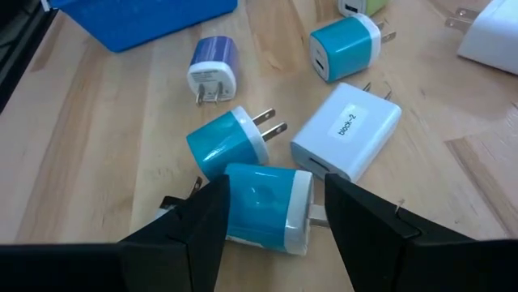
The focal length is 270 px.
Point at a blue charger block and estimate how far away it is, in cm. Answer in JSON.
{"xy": [270, 190], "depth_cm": 11.3}
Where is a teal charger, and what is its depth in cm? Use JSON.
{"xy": [346, 43], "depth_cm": 15.5}
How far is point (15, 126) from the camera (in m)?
0.220
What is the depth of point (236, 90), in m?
0.190
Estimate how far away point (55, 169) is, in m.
0.185
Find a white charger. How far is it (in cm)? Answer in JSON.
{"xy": [341, 139], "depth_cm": 12.6}
